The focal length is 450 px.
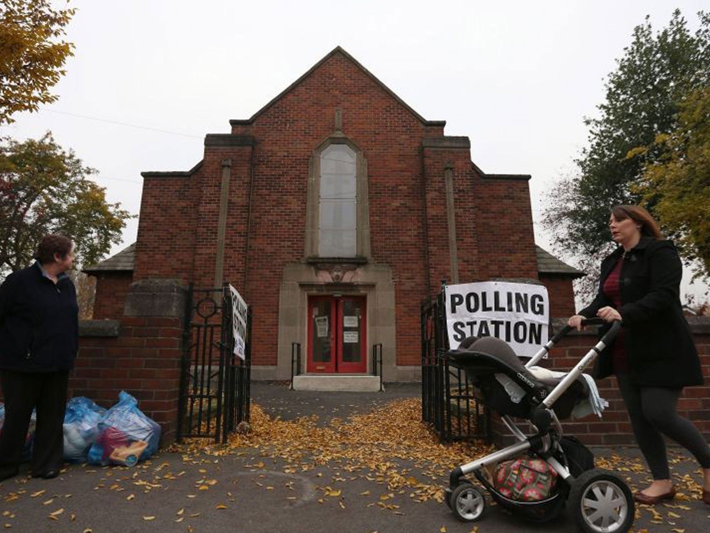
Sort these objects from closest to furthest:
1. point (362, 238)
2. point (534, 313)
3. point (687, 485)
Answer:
point (687, 485), point (534, 313), point (362, 238)

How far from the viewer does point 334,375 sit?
10.4m

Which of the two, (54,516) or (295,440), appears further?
(295,440)

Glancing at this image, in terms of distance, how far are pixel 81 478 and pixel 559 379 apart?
11.8 feet

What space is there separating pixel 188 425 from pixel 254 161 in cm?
896

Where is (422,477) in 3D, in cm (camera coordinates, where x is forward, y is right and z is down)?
(360, 55, 170)

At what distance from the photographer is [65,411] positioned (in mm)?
3866

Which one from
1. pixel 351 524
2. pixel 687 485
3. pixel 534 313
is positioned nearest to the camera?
pixel 351 524

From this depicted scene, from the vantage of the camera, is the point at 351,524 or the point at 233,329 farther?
the point at 233,329

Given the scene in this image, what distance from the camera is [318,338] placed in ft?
38.7

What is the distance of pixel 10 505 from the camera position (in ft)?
9.47

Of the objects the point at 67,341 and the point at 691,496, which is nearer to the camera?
the point at 691,496

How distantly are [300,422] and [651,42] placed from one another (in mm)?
21616

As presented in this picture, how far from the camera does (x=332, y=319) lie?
12.0m

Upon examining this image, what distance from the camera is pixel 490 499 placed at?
9.98ft

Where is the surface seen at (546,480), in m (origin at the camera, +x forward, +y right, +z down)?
(2.54, 1.09, 1.21)

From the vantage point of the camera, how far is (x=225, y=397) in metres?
4.95

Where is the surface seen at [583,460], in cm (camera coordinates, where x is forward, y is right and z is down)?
(272, 139, 117)

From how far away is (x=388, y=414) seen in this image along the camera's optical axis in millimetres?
6848

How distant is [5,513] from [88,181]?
28422mm

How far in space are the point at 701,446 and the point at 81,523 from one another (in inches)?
147

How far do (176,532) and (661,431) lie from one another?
2983 millimetres

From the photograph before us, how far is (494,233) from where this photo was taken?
12411 mm
